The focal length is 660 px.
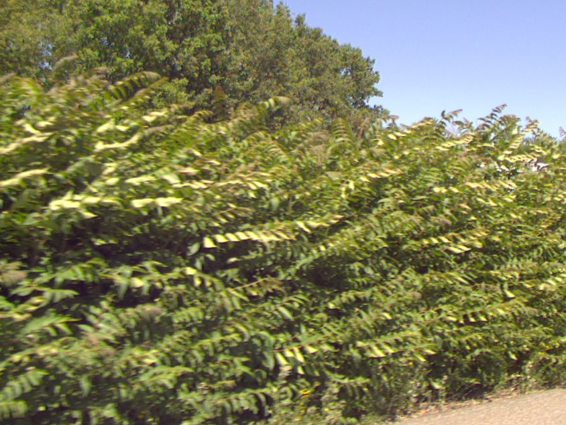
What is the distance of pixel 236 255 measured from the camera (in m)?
4.63

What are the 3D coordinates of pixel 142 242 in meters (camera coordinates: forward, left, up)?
(4.46, 0.96, -0.20)

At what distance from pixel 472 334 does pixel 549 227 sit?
6.84 feet

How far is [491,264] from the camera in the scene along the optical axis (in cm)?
623

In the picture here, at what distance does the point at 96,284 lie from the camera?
3892 millimetres

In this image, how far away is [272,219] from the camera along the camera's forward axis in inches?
198

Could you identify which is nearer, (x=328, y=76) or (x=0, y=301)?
(x=0, y=301)

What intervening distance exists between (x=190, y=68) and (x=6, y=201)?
46.1 meters

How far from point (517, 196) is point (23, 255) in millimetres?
5012

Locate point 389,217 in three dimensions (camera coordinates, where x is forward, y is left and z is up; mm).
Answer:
(5359, -841, -39)

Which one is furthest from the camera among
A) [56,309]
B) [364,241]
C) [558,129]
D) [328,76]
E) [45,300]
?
[328,76]

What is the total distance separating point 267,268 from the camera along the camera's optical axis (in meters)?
4.94

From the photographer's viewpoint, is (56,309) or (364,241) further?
(364,241)

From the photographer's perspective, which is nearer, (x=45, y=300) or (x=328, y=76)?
(x=45, y=300)

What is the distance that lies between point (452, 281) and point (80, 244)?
2.91 metres

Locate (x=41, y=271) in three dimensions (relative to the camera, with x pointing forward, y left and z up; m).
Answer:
(3.88, 1.45, -0.34)

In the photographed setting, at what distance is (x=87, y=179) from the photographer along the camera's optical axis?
476cm

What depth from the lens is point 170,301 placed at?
4401mm

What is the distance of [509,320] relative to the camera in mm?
5438

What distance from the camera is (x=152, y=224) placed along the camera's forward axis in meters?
4.42

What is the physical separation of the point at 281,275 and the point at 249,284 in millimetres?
283

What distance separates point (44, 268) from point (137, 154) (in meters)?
1.29

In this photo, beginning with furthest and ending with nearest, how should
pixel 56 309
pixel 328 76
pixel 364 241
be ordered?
1. pixel 328 76
2. pixel 364 241
3. pixel 56 309
